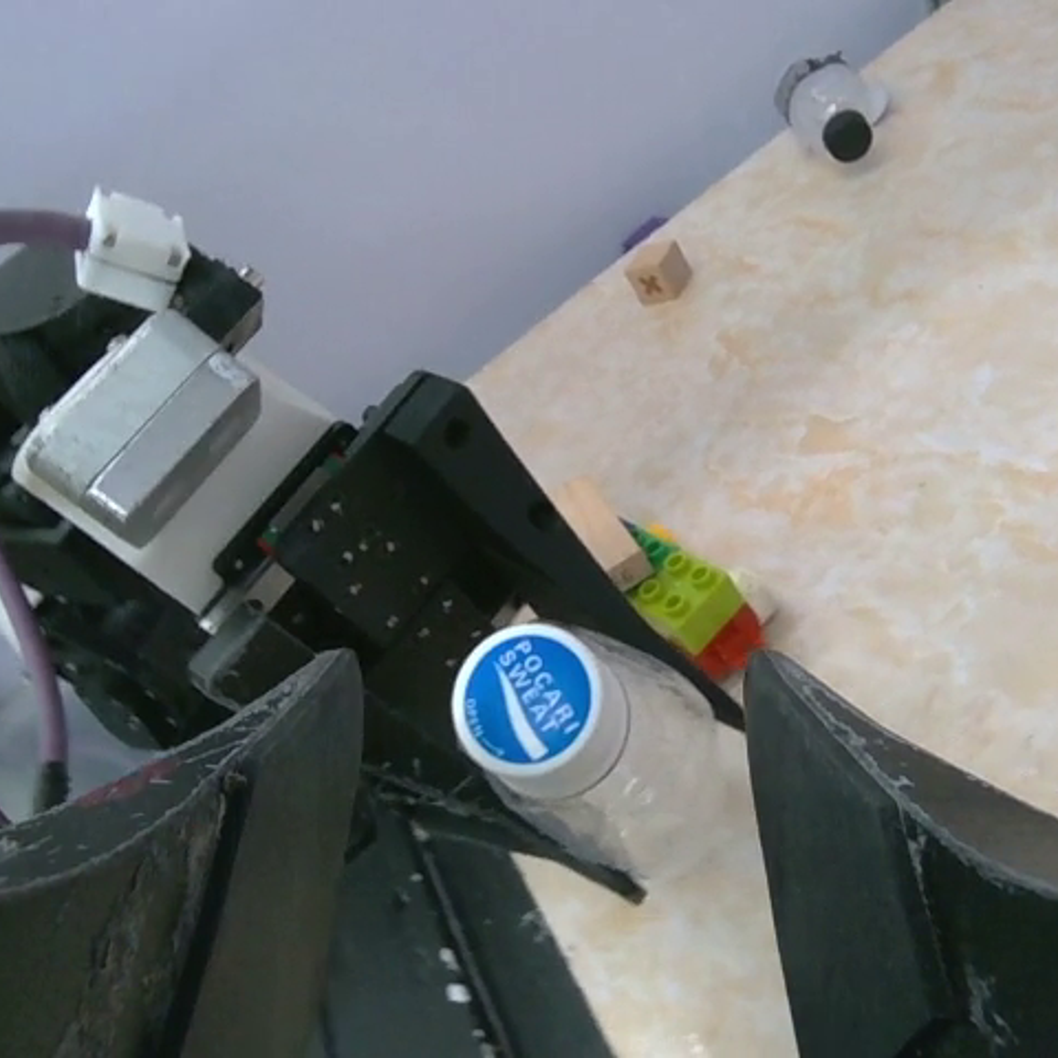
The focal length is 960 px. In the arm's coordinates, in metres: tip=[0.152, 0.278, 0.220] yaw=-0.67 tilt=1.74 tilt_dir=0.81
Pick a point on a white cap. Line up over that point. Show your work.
White cap: pixel (536, 699)
Spot straight below the gripper: below the image
Offset right in the image ≈ -0.017 m
Offset up in the image ≈ 0.016 m
Image right, in the arm's axes = (cos(yaw), sin(yaw)) = (cos(-0.67), sin(-0.67)) = (0.784, -0.621)
Image up, in the arm's axes = (-sin(yaw), cos(yaw)) = (0.621, 0.784)
Move = offset right × image right + offset up × image up = -0.017 × (0.784, -0.621) + 0.016 × (0.621, 0.784) = (-0.003, 0.023) m
Target = tip + move = (0.152, 0.278) + (-0.003, 0.023) = (0.149, 0.301) m
Distance to move = √((-0.003)² + 0.023²) = 0.023 m
Lined up before moving (within 0.02 m)? 0.023 ≥ 0.02, so no
